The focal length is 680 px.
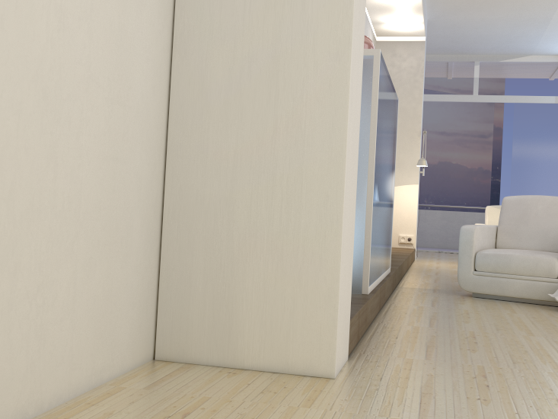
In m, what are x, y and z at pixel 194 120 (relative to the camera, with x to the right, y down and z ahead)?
(-0.33, -0.35, 2.65)

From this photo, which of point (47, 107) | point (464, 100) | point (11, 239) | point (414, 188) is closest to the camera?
point (11, 239)

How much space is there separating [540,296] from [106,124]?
154 inches

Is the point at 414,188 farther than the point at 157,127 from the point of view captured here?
Yes

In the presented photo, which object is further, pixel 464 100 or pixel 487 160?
pixel 487 160

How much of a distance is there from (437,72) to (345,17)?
1127 cm

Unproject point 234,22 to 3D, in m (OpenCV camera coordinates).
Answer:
(-0.17, -0.73, 2.62)

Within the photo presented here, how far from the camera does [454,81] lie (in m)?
18.6

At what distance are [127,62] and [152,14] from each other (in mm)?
281

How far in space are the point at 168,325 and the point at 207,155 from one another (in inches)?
26.8

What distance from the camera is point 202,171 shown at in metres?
2.64

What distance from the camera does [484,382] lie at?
8.42ft

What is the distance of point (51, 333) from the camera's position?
1975mm

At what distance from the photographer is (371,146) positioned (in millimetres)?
3809

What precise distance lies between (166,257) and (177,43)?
33.2 inches

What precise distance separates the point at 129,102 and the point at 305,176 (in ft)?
2.28

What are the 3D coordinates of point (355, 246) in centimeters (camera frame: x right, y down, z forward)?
(44, 21, 383)

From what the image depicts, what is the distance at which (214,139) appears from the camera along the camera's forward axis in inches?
104

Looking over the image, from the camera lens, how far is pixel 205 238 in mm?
2633

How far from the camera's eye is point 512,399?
91.9 inches

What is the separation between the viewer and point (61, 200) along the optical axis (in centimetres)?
198

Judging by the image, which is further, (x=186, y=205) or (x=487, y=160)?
(x=487, y=160)

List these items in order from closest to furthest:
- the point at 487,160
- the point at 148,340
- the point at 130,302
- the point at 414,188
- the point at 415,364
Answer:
the point at 130,302, the point at 148,340, the point at 415,364, the point at 414,188, the point at 487,160
